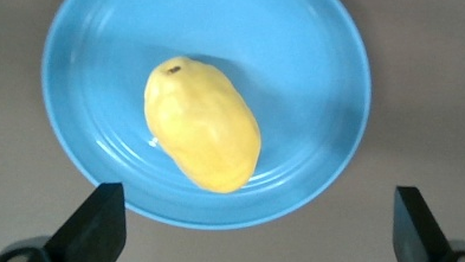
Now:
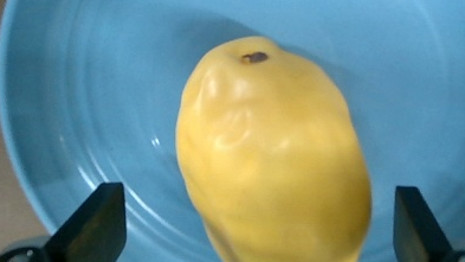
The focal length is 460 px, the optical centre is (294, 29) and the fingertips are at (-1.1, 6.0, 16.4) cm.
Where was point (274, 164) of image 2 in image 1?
[192, 122]
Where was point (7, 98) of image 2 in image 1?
[49, 95]
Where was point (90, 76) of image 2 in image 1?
[95, 86]
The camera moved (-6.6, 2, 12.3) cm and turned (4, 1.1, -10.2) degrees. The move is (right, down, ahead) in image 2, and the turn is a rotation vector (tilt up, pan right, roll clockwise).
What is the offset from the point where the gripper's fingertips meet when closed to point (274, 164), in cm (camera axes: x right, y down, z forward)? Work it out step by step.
In image 1: (192, 122)
Lens distortion: small
With the camera's turn undone = (192, 122) rotated by (-4, -1.1, 10.2) degrees = (163, 135)
Shift in x = 163 − 274 = -111 px
Pixels from centre = 163 − 294 = -131 px
Depth = (focal length × move right − pixels from centre × move ahead) ÷ shift = (460 × (-6.6) − (-131) × 12.3) ÷ (-111) = (-3036 − (-1611.3)) ÷ (-111) = -1424.7 ÷ (-111) = 12.8 cm
Right of the camera = (x − centre x) × depth ÷ focal length = (274 − 294) × 12.8 ÷ 460 = -0.6 cm
Down from the camera = (y − centre y) × depth ÷ focal length = (164 − 29) × 12.8 ÷ 460 = 3.8 cm
Offset = (right, down, depth) − fingertips = (-0.6, 3.8, 12.8) − (-1.1, 6.0, 16.4) = (0.5, -2.2, -3.6) cm
Would closing now pinch that exact spot? no
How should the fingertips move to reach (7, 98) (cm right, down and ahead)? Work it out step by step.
In image 1: (49, 95)
Lens distortion: too large to triangulate
Estimated depth ≈ 15.4 cm
Right of the camera = (x − centre x) × depth ÷ focal length = (7 − 294) × 15.4 ÷ 460 = -9.6 cm
Down from the camera = (y − centre y) × depth ÷ focal length = (98 − 29) × 15.4 ÷ 460 = 2.3 cm
Offset = (right, down, depth) − fingertips = (-9.6, 2.3, 15.4) − (-1.1, 6.0, 16.4) = (-8.5, -3.7, -1.0) cm
Would closing now pinch that exact spot? no
